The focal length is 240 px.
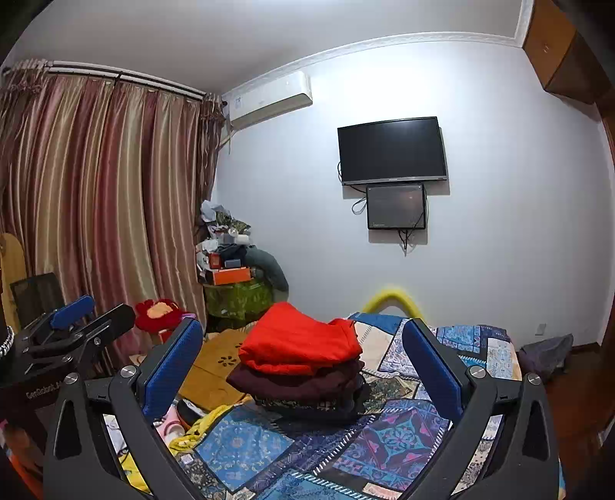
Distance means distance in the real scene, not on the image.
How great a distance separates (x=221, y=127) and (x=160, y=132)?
727 millimetres

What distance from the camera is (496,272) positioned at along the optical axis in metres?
1.178

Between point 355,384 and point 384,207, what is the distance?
1.257m

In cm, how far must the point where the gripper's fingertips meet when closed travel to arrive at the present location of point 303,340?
38.9

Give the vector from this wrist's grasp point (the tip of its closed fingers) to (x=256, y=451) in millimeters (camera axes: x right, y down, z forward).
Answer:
(-96, 393, 252)

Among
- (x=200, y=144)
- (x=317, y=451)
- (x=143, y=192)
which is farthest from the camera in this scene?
(x=200, y=144)

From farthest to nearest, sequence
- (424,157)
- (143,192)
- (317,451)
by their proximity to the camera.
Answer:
(143,192) → (424,157) → (317,451)

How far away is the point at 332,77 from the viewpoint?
5.039 ft

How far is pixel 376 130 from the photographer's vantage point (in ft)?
4.628

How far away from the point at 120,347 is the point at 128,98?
1.975 m

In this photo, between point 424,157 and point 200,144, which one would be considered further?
point 200,144

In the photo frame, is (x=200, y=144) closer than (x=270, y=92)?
No

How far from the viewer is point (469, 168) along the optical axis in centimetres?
118.3

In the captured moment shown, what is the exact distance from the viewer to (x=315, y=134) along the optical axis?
1.694 meters

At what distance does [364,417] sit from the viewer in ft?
1.618

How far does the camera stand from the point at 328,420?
461mm

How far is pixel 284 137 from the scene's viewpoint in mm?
1833

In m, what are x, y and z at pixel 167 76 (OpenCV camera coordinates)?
(-1.253, -1.686, 1.473)

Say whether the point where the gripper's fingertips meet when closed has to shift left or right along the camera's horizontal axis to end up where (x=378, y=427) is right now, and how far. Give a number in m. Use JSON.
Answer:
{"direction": "right", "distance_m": 0.180}

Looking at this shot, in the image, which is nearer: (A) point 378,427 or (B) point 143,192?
(A) point 378,427

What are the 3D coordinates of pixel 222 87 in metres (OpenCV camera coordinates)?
(-0.816, -1.779, 1.928)

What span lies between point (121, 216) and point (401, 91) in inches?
87.90

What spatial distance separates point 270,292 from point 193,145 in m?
1.565

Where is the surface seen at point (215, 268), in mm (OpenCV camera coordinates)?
(-665, 97, 1772)

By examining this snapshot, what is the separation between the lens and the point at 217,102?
202.3 cm

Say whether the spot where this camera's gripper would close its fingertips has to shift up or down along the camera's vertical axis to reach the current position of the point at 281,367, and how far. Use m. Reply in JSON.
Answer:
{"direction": "down", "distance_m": 0.192}

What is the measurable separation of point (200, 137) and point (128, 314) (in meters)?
2.362
